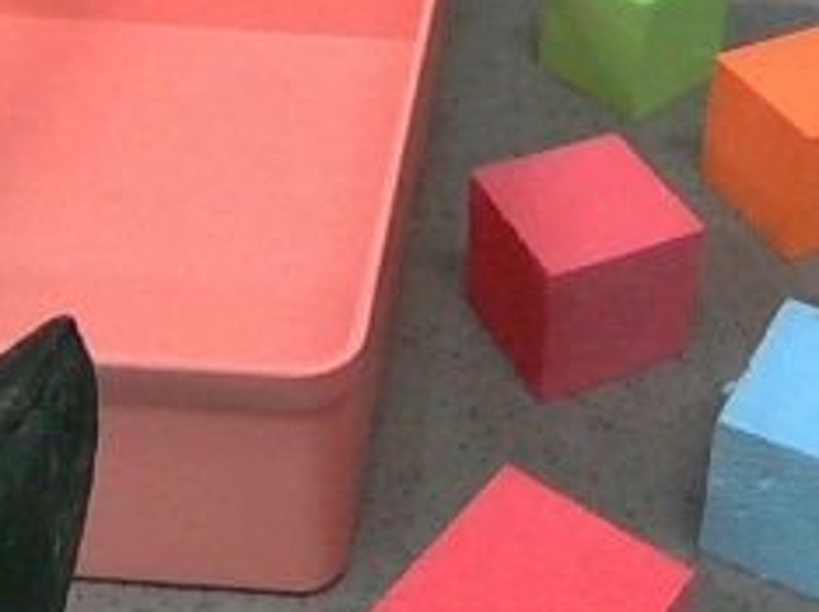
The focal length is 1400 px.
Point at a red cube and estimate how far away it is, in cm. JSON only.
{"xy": [586, 253], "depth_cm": 45.5}
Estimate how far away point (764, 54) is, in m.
0.562
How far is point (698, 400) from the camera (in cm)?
48.4
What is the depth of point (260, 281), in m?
0.517
